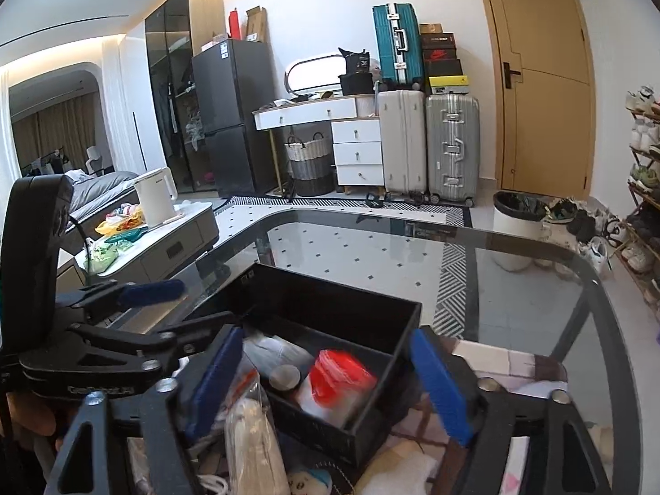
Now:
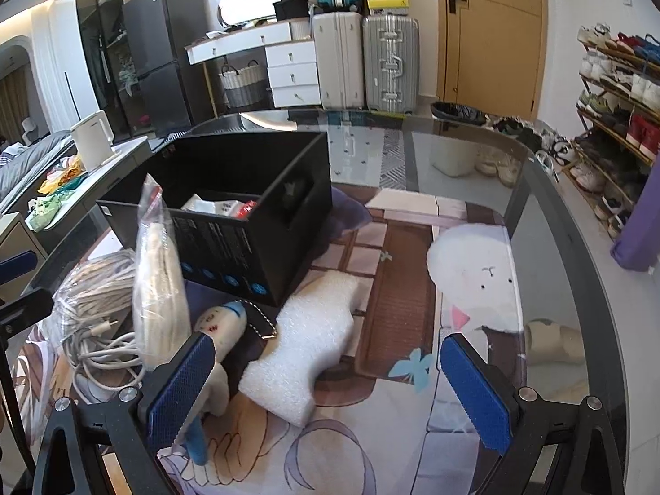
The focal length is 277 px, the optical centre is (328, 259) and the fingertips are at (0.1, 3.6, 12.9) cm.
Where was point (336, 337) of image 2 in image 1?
out of view
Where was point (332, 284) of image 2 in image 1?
[411, 463]
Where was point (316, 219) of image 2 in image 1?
[400, 384]
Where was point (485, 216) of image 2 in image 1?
[550, 371]
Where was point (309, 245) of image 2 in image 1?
[391, 410]
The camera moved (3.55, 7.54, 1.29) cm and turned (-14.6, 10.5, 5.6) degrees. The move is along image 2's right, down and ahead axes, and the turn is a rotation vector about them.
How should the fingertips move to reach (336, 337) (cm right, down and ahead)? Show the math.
In image 1: out of view, so can't triangulate
Depth ≈ 13.9 cm
Right of the camera = (x - centre x) × depth / focal length = (336 - 328) × 13.9 / 277 = 0.4 cm
Down from the camera = (y - centre y) × depth / focal length = (337 - 259) × 13.9 / 277 = 3.9 cm
From the fingertips = (right, down, depth) - fingertips = (0.4, 3.9, 13.9) - (0.1, 3.6, 12.9) = (0.3, 0.3, 1.0) cm
Between the fingers? maybe
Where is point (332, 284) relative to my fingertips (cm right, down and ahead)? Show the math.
In image 1: (411, 463)
Lens distortion: too large to triangulate
Depth ≈ 16.3 cm
Right of the camera = (x - centre x) × depth / focal length = (332 - 328) × 16.3 / 277 = 0.2 cm
Down from the camera = (y - centre y) × depth / focal length = (284 - 259) × 16.3 / 277 = 1.5 cm
From the fingertips = (right, down, depth) - fingertips = (0.2, 1.5, 16.3) - (0.1, 3.6, 12.9) = (0.1, -2.1, 3.4) cm
Between the fingers? no
